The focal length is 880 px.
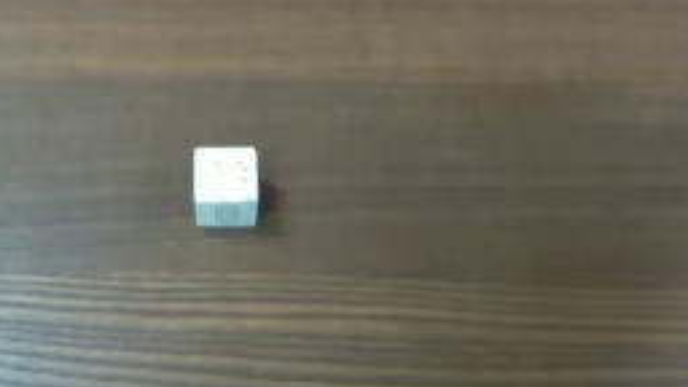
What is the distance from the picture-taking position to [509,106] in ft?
1.616

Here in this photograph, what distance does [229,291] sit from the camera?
1.379ft

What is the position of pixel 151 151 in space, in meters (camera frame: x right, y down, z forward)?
(-0.102, -0.022, 0.453)

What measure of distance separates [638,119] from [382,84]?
0.459ft

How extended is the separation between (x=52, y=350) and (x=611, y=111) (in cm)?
32.2

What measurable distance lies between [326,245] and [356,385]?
0.238 ft

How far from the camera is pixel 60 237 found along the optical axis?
42.4cm

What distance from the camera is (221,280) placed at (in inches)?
16.62

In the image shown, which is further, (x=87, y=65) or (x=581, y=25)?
(x=581, y=25)

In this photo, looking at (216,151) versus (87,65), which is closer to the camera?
(216,151)

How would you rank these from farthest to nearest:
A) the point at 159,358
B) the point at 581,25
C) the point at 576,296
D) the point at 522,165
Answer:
1. the point at 581,25
2. the point at 522,165
3. the point at 576,296
4. the point at 159,358

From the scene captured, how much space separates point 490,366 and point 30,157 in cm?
25.5

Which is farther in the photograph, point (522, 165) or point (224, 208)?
point (522, 165)

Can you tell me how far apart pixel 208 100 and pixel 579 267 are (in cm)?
21.1

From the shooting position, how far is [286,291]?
42.4 cm

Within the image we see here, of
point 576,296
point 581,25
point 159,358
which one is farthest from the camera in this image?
point 581,25

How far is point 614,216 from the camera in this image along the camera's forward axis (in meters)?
0.465

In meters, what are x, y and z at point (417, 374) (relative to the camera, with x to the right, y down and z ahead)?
(0.033, 0.085, 0.411)

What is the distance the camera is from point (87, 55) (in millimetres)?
481

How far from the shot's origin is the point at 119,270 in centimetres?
41.9

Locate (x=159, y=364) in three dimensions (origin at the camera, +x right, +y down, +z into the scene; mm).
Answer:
(-87, 80, 398)

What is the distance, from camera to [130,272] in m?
0.419

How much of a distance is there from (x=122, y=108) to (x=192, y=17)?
2.90 inches
